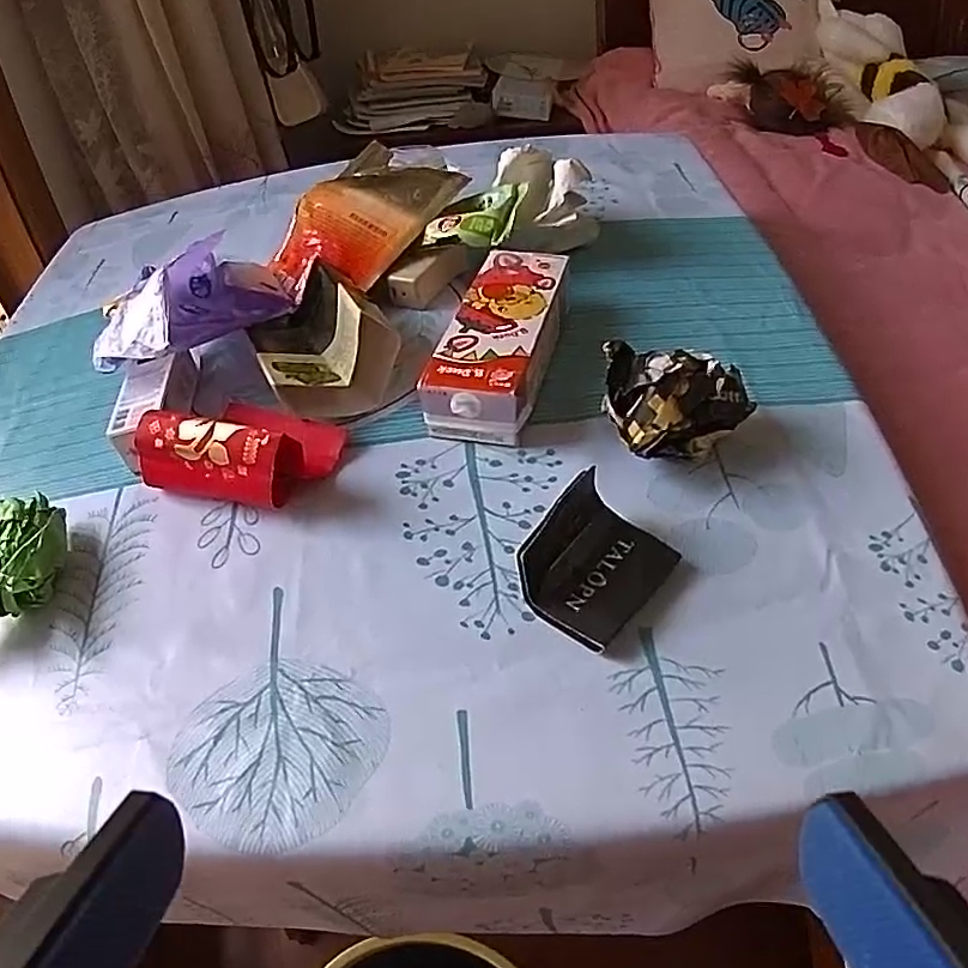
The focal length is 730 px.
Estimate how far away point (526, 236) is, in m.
0.443
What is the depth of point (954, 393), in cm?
57.1
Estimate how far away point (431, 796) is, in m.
0.275
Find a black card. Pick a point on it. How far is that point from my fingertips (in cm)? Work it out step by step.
Where the fingertips would meet: at (498, 784), depth ≈ 12.9 cm
Black card: at (586, 566), depth ≈ 32.0 cm
Forward = object depth − fingertip depth = 32.0 − 12.9 = 19.1 cm
Right of the fingertips ≈ 4.0 cm
Down from the fingertips ≈ -4.4 cm
Distance = √(forward² + right² + down²) = √(19.1² + 4.0² + (-4.4)²) = 20.0 cm
